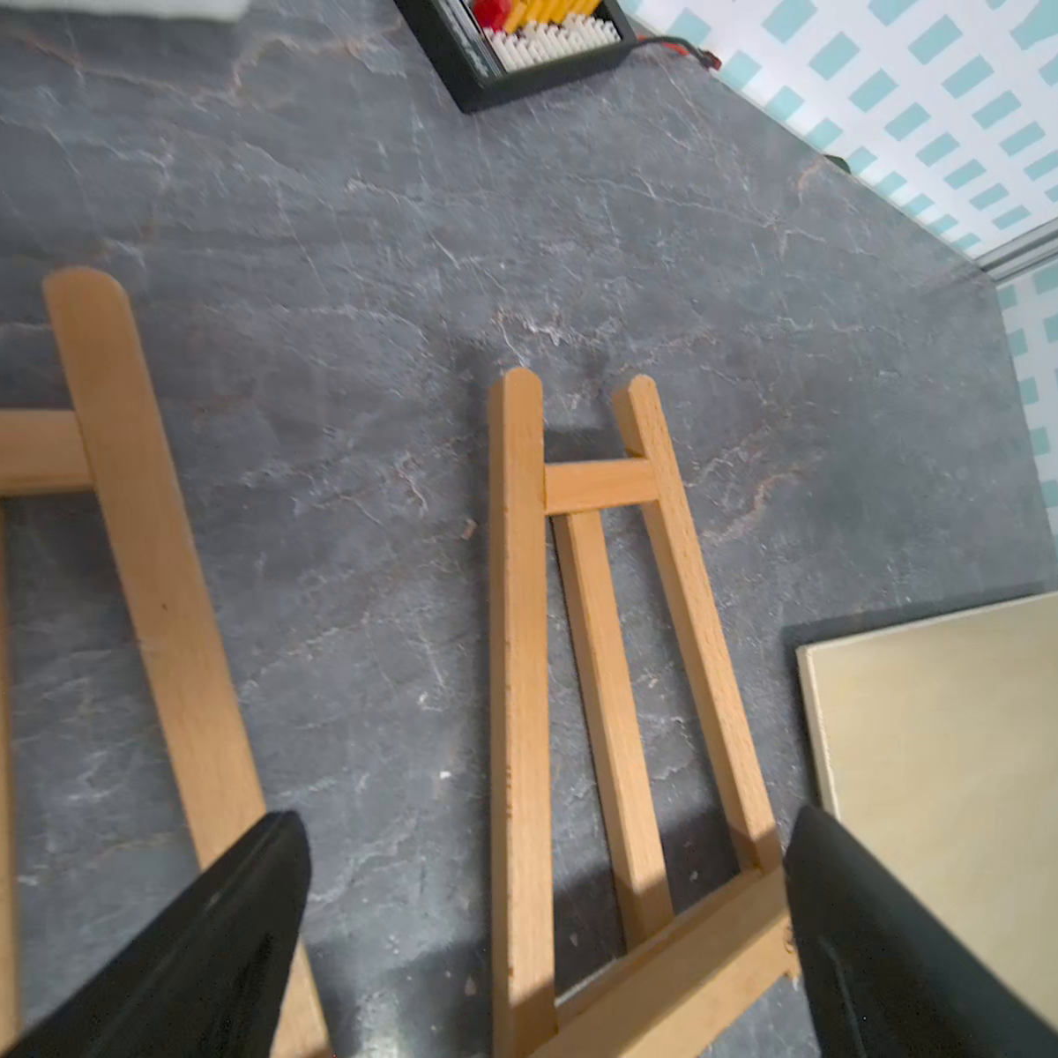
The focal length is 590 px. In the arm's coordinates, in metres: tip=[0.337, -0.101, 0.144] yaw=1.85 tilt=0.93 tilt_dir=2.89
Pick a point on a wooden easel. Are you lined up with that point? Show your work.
Wooden easel: pixel (702, 964)
Where the gripper would land, going straight down: (326, 772)
Offset right in the image: about 0.138 m
Offset up in the image: about -0.069 m
Image right, in the arm's axes = (cos(yaw), sin(yaw)) = (cos(1.85), sin(1.85)) = (-0.276, 0.961)
Image up, in the arm's axes = (-sin(yaw), cos(yaw)) = (-0.961, -0.276)
Move = offset right * image right + offset up * image up = 0.138 * (-0.276, 0.961) + (-0.069) * (-0.961, -0.276) = (0.028, 0.152) m
New position = tip + move = (0.337, -0.101) + (0.028, 0.152) = (0.365, 0.051) m
Length of the move = sqrt(0.028^2 + 0.152^2) = 0.155 m
Lined up (within 0.02 m)? 0.155 >= 0.02, so no
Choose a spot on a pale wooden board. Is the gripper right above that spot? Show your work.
Pale wooden board: pixel (954, 729)
Where the gripper would land, going straight down: (326, 772)
Offset right in the image: about 0.432 m
Offset up in the image: about 0.004 m
Image right, in the arm's axes = (cos(yaw), sin(yaw)) = (cos(1.85), sin(1.85)) = (-0.276, 0.961)
Image up, in the arm's axes = (-sin(yaw), cos(yaw)) = (-0.961, -0.276)
Move = offset right * image right + offset up * image up = 0.432 * (-0.276, 0.961) + 0.004 * (-0.961, -0.276) = (-0.123, 0.414) m
New position = tip + move = (0.337, -0.101) + (-0.123, 0.414) = (0.214, 0.313) m
Length of the move = sqrt((-0.123)^2 + 0.414^2) = 0.432 m
Lined up (within 0.02 m)? 0.432 >= 0.02, so no
